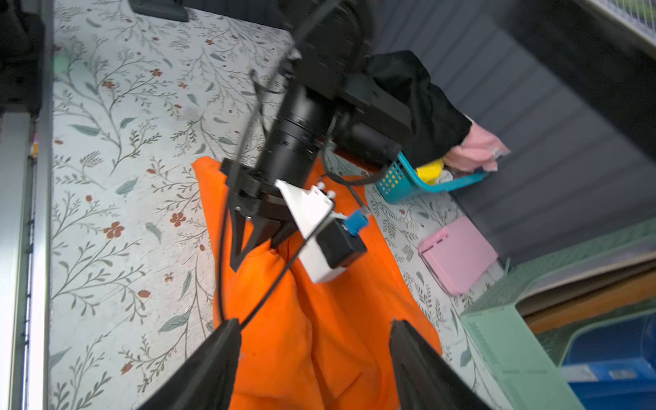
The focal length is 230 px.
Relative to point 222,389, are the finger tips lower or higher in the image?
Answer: Higher.
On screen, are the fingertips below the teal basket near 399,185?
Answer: Yes.
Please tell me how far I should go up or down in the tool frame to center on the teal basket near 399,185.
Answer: Down 2.9 inches.
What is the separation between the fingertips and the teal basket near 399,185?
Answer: About 14.2 inches.
